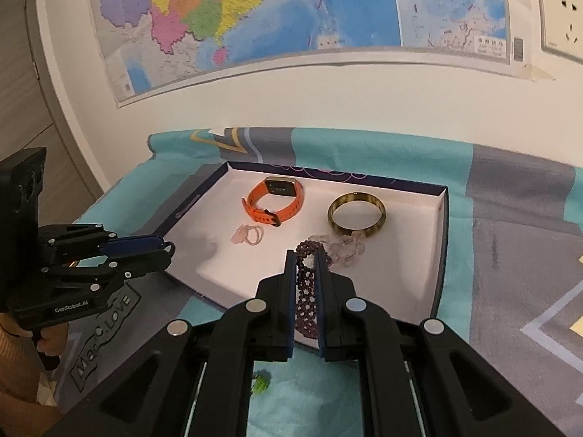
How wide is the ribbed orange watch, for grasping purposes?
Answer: 2.7 in
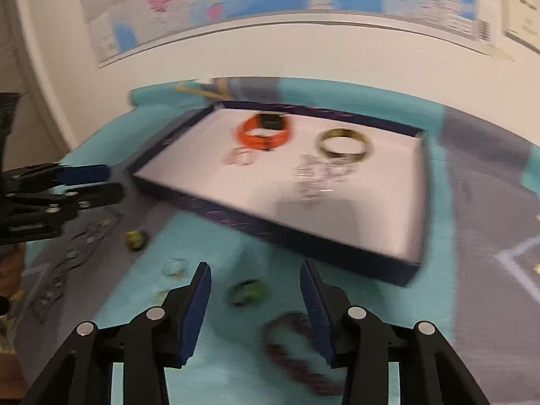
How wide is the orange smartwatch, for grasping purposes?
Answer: 2.7 in
